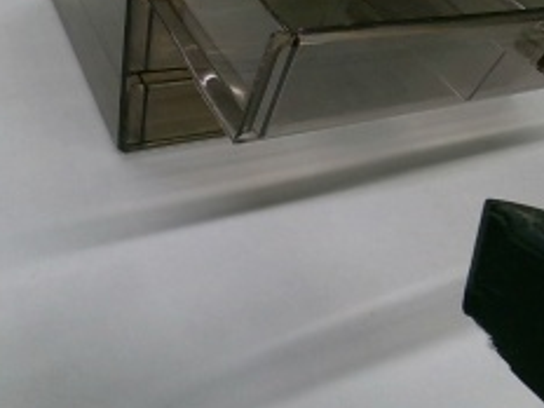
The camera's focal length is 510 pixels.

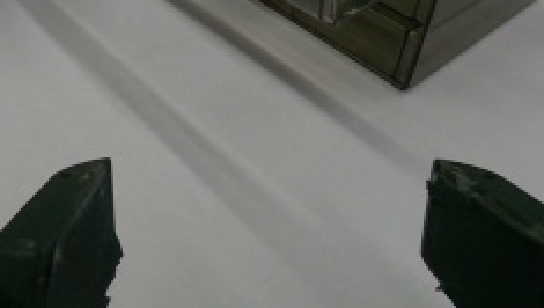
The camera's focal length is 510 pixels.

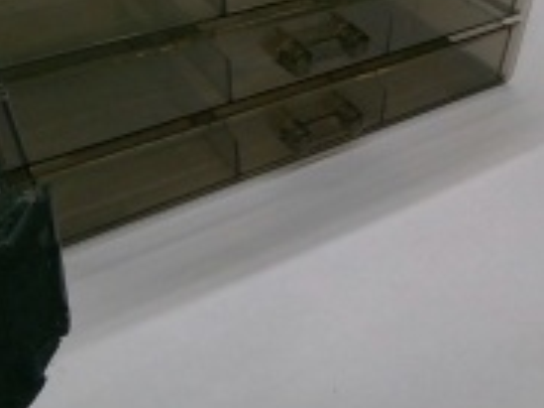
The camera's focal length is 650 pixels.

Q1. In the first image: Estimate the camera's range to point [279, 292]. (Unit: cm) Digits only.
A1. 18.1

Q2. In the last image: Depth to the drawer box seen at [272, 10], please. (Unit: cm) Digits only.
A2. 21.9

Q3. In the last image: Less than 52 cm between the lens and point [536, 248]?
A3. Yes

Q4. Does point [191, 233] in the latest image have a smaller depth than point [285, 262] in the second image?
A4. No

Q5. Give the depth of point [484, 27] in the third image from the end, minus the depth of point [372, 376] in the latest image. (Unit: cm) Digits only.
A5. -6.1

